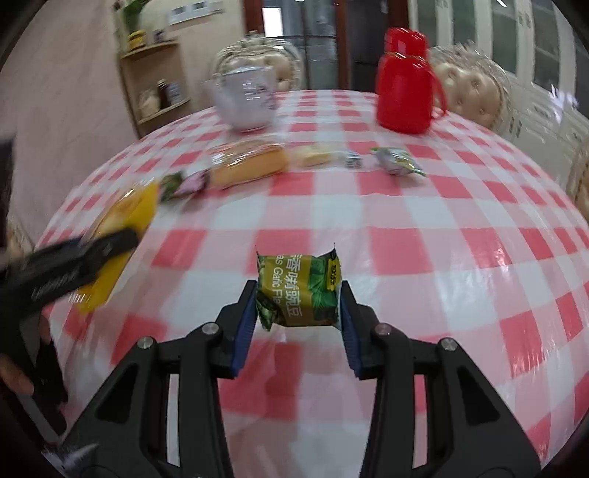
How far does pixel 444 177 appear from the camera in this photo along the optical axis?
27.6 cm

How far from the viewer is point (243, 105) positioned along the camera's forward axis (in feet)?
1.295

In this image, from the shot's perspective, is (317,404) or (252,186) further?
(252,186)

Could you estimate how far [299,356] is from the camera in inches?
5.24

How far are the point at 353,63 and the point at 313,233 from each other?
2467 mm

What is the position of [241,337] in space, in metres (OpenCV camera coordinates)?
(-0.022, 0.042, 0.080)

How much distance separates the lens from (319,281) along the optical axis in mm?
114

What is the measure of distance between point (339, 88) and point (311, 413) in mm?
1992

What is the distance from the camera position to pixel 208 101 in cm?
112.1

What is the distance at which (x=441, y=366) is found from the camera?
2.14 inches

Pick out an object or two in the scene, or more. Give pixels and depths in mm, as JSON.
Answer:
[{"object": "pea packet", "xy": [300, 290], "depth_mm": 109}]

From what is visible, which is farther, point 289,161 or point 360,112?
point 360,112

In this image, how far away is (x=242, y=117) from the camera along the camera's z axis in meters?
0.409

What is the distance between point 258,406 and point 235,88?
48.9cm

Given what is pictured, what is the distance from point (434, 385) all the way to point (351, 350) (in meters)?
0.037

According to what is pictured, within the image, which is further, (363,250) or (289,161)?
(289,161)

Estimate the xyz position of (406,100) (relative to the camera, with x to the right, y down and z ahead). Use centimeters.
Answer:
(21.8, -25.9, 36.1)

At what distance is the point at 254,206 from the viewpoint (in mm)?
254
